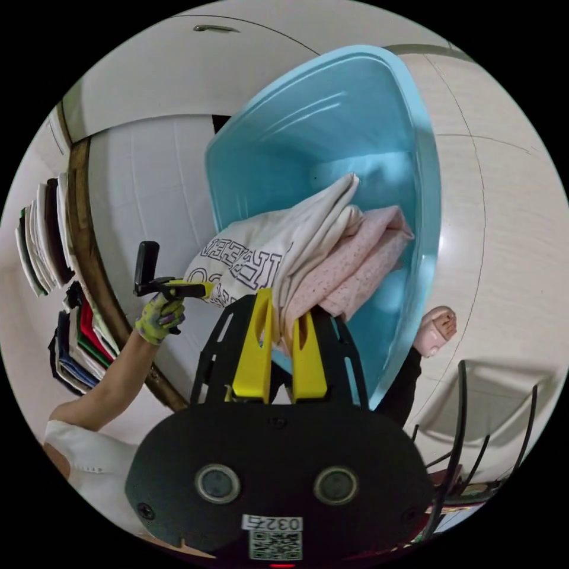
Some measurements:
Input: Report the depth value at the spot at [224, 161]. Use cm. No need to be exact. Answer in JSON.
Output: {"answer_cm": 30}
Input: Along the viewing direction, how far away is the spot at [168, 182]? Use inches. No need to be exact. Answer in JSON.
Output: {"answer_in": 14}
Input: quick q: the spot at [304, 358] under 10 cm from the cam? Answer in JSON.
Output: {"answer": true}
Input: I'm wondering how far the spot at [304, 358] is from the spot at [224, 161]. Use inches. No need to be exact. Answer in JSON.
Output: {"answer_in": 16}
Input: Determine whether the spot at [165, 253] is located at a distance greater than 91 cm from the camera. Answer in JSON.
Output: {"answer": false}
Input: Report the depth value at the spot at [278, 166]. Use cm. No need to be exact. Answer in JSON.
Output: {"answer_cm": 37}
